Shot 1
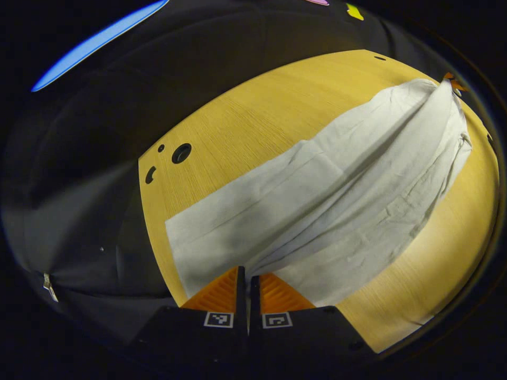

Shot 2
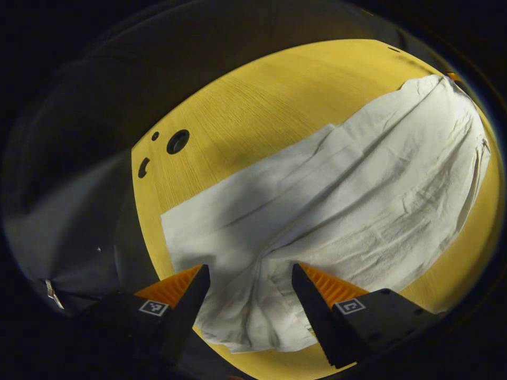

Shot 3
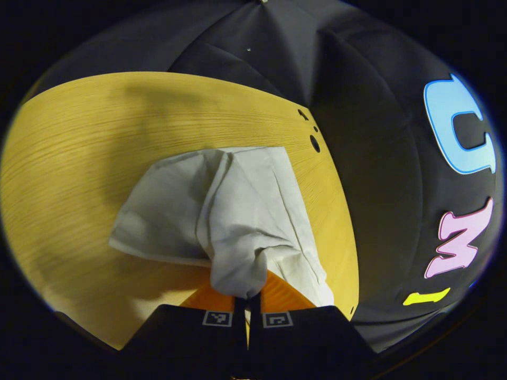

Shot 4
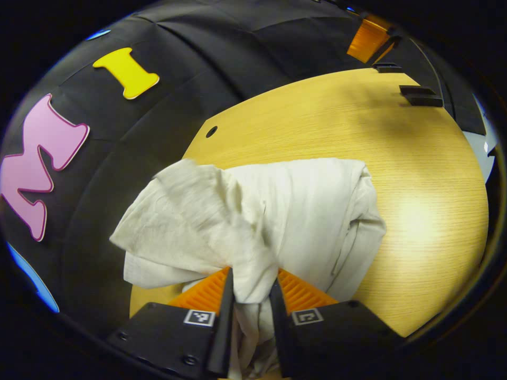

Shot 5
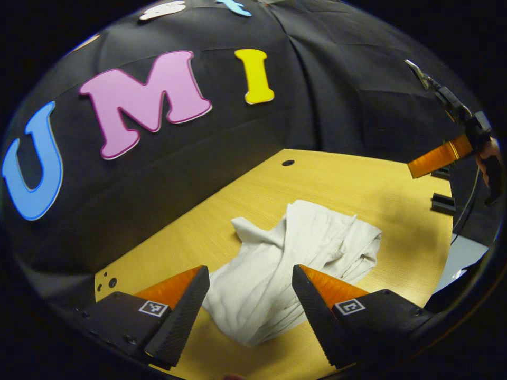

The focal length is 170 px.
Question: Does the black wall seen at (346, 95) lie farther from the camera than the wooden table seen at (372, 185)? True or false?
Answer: true

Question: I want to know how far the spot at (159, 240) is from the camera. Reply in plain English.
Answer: Looking through the camera, the spot at (159, 240) is about 18.6 inches away.

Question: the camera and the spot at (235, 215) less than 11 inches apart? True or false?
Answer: false

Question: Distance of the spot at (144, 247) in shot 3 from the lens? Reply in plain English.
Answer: The camera sees the spot at (144, 247) in shot 3 at a depth of 3.8 inches.

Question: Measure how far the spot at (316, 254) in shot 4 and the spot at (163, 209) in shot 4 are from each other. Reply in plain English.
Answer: Measured point to point, the spot at (316, 254) in shot 4 and the spot at (163, 209) in shot 4 are 5.4 inches apart.

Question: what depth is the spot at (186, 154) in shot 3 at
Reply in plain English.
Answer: Measured from the camera, the spot at (186, 154) in shot 3 is 5.4 inches away.

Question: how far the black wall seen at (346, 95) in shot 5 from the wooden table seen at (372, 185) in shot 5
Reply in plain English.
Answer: From the black wall seen at (346, 95) in shot 5 to the wooden table seen at (372, 185) in shot 5 it is 22.9 inches.

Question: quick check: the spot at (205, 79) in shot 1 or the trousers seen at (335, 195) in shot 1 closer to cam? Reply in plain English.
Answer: Depth-wise, of the spot at (205, 79) in shot 1 and the trousers seen at (335, 195) in shot 1, the nearer is the trousers seen at (335, 195) in shot 1.

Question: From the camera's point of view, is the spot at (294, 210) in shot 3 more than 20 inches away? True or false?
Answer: false

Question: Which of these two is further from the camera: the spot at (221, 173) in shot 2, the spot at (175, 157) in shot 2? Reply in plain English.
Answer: In terms of distance to the camera, between the spot at (221, 173) in shot 2 and the spot at (175, 157) in shot 2 the larger belongs to the spot at (175, 157) in shot 2.

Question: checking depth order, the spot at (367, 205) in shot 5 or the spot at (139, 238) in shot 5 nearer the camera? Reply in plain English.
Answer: Of the two, the spot at (367, 205) in shot 5 and the spot at (139, 238) in shot 5, the one nearest the camera is the spot at (367, 205) in shot 5.

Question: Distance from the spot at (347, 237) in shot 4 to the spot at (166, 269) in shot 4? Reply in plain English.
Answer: Measured in 3D, the distance from the spot at (166, 269) in shot 4 to the spot at (347, 237) in shot 4 is 6.8 inches.

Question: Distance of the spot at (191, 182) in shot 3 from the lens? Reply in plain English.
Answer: Looking through the camera, the spot at (191, 182) in shot 3 is about 5.1 inches away.

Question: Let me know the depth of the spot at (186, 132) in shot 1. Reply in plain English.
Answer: From where the picture was taken, the spot at (186, 132) in shot 1 is about 14.4 inches away.

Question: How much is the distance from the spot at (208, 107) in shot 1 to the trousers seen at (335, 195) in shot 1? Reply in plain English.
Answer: The spot at (208, 107) in shot 1 and the trousers seen at (335, 195) in shot 1 are 15.3 inches apart.

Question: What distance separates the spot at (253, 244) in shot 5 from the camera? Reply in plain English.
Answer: From where the picture was taken, the spot at (253, 244) in shot 5 is about 13.4 inches away.

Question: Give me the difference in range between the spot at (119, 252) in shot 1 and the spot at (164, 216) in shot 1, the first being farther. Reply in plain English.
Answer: Subtracting the depth of the spot at (164, 216) in shot 1 from that of the spot at (119, 252) in shot 1 gives 3.2 inches.

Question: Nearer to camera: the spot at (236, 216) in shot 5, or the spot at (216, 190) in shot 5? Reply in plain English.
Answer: In the depth comparison of the spot at (236, 216) in shot 5 and the spot at (216, 190) in shot 5, the closer one is the spot at (236, 216) in shot 5.

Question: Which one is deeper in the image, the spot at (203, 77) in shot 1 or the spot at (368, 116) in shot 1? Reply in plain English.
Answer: Comparing the spot at (368, 116) in shot 1 with the spot at (203, 77) in shot 1, the object at greater depth is the spot at (203, 77) in shot 1.

